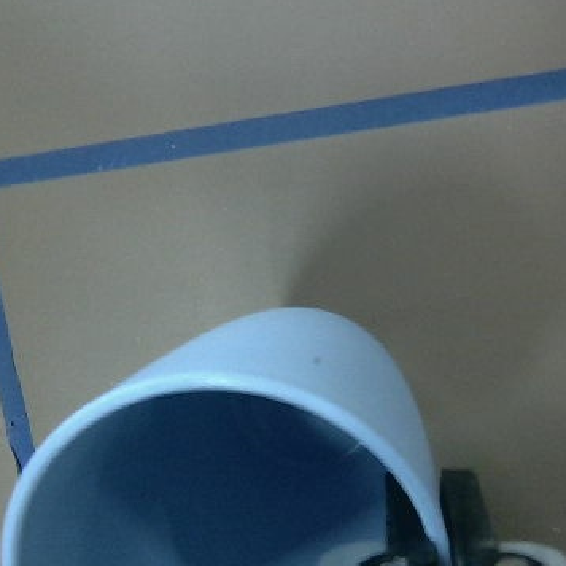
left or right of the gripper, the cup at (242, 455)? left
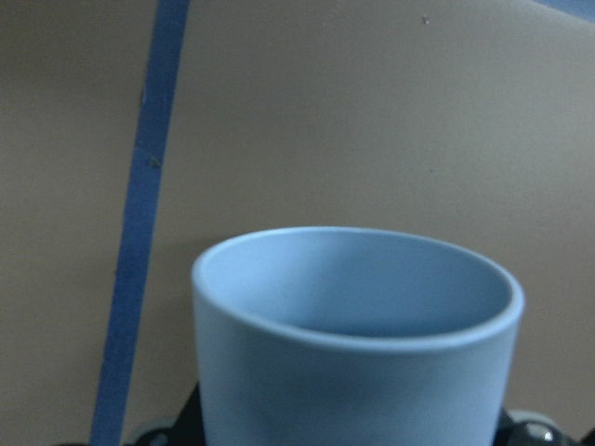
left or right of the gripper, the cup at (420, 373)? right
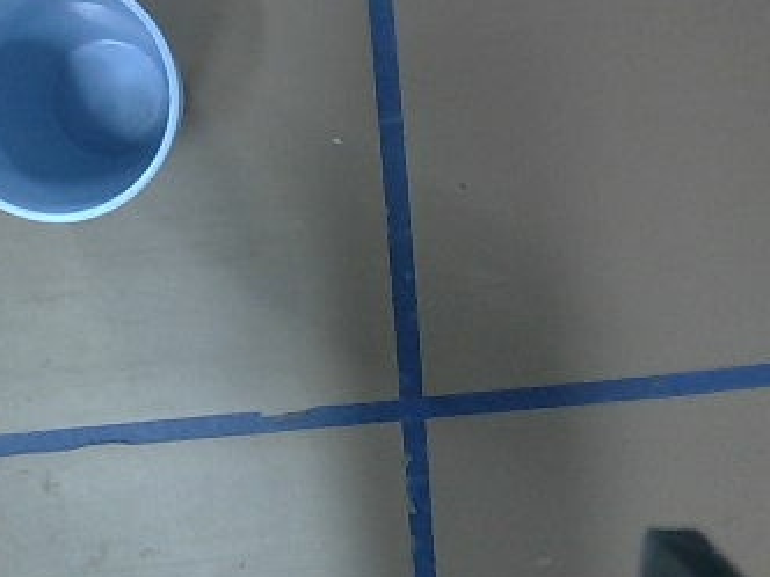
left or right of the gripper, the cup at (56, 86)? left
